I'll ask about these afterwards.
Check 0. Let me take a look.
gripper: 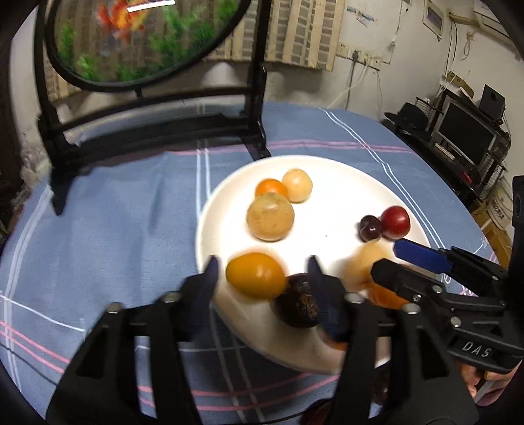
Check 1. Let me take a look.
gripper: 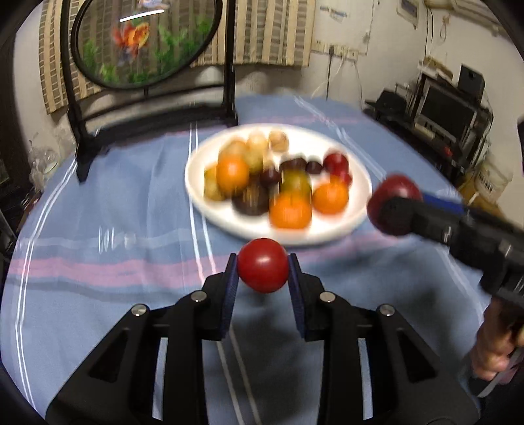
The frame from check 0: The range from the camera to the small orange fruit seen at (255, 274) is 13 cm.
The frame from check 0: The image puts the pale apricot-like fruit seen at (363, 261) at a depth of 16 cm.
